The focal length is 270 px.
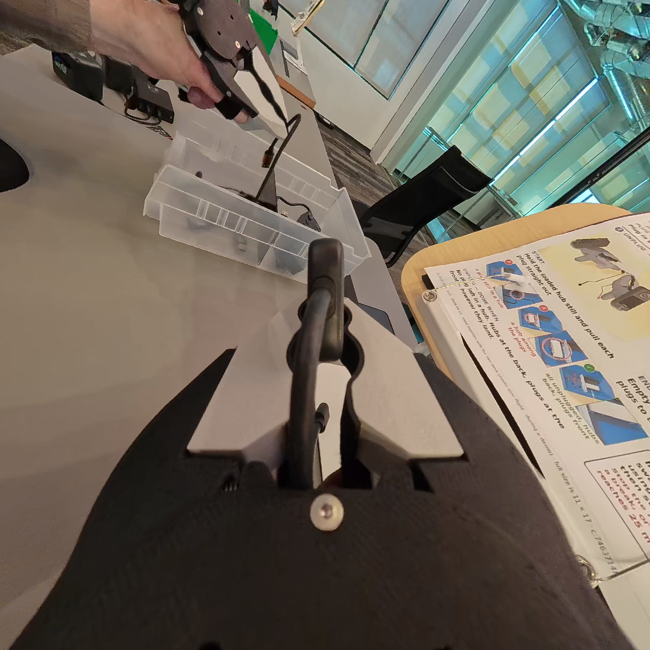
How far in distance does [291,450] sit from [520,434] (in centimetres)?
18.3

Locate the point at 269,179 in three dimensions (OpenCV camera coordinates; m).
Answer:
(-0.093, -0.243, 0.456)

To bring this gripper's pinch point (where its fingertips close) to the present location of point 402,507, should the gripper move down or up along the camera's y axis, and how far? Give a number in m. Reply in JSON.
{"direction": "down", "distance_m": 0.049}

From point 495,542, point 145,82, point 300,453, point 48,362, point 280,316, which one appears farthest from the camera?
point 145,82

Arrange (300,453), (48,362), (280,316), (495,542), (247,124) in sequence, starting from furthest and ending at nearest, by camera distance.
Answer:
(247,124), (48,362), (280,316), (300,453), (495,542)

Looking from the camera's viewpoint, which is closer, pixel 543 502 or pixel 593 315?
pixel 543 502

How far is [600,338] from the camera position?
21.5 centimetres

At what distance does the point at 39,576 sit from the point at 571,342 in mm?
390

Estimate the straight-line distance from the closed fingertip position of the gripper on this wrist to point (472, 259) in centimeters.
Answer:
20.4

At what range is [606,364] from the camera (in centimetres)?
20.5

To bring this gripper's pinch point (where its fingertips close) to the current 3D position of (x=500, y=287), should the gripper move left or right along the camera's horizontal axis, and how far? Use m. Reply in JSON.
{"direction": "right", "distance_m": 0.164}

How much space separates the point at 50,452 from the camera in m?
0.19

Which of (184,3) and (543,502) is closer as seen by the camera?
(543,502)

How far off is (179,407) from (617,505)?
236 mm

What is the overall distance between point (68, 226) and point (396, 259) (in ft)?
4.90

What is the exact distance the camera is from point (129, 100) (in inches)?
23.03

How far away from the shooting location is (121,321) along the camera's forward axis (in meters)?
0.27

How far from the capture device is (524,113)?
4837mm

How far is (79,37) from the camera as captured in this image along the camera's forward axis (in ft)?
0.88

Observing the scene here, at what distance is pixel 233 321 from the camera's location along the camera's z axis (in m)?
0.34

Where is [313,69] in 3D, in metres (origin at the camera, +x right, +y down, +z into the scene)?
(-0.159, -3.691, 3.946)

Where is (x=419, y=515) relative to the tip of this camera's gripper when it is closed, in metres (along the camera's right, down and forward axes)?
(0.017, 0.049, -0.103)

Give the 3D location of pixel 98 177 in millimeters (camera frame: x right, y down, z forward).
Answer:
(-293, -190, 352)

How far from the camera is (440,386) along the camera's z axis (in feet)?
0.27

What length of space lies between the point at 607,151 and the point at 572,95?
114.6cm

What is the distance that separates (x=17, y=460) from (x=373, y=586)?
256mm

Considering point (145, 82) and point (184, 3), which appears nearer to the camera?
point (184, 3)
